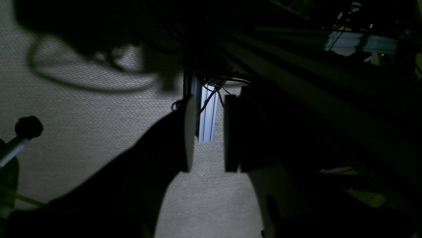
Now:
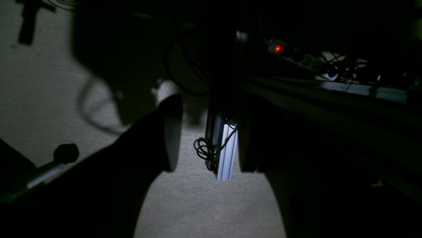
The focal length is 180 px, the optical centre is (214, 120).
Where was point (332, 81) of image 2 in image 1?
[323, 29]
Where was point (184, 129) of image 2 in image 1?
[159, 92]
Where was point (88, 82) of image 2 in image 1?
[32, 42]
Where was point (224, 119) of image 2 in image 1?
[202, 79]
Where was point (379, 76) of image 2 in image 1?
[371, 24]
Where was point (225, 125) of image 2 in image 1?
[203, 88]
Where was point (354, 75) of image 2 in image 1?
[347, 21]
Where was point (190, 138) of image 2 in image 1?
[166, 102]
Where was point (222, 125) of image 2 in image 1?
[200, 86]
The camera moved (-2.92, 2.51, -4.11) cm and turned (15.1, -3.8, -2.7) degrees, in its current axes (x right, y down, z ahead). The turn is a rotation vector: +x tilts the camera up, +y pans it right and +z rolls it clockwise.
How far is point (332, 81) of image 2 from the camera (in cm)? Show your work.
Same point in image 1: (323, 29)
Lens distortion: small
Corrected for the turn = (323, 29) rotated by (-15.1, 3.8, 2.7) degrees = (332, 85)
Disparity in y = 85 - 81 = 4 px, too small to triangulate
Estimated depth ~ 57.1 cm
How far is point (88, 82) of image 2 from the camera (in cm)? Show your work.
Same point in image 1: (32, 42)
Lens distortion: too large to triangulate
Estimated depth ~ 52.0 cm
